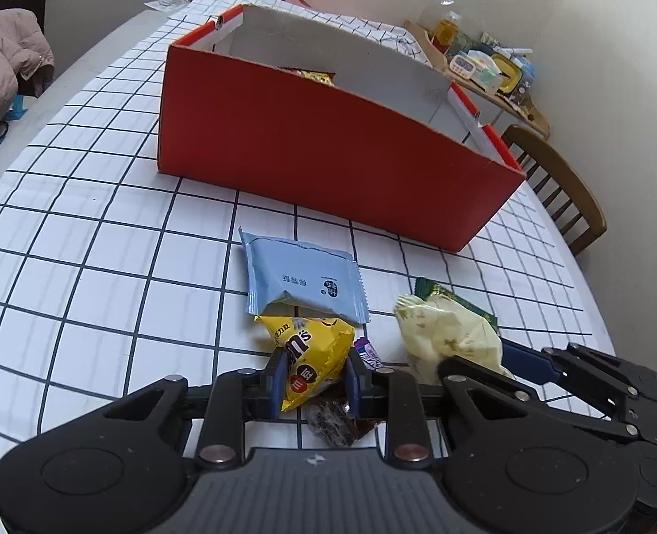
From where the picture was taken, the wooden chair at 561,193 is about 89.9 centimetres away.
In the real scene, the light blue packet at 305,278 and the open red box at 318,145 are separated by 9.0 centimetres, point to point.
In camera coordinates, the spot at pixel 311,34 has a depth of 31.7 centimetres.
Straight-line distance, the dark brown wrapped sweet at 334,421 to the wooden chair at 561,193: 113.1 centimetres.
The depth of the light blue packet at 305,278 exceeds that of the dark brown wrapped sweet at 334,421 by 4.7 centimetres.
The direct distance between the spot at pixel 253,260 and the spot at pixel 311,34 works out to 29.5 centimetres.
